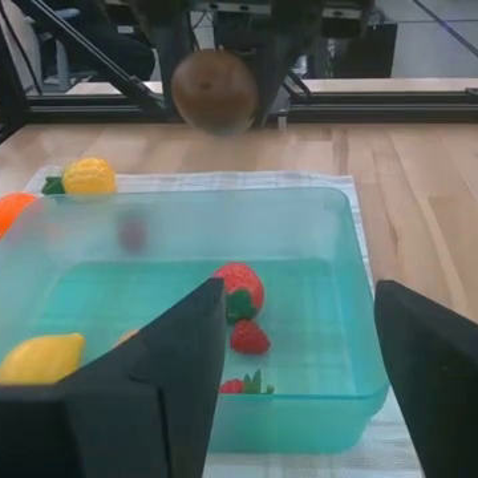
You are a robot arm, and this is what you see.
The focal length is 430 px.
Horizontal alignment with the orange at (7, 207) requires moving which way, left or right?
left
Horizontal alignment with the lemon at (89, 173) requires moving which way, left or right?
left
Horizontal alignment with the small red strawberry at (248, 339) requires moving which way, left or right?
left
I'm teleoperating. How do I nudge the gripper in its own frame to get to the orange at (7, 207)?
242 mm to the left; 58 mm down; 289 mm forward
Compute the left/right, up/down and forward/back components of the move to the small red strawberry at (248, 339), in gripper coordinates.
14 mm to the left; 110 mm down; 153 mm forward
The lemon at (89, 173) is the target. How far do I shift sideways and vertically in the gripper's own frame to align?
179 mm to the left; 36 mm down
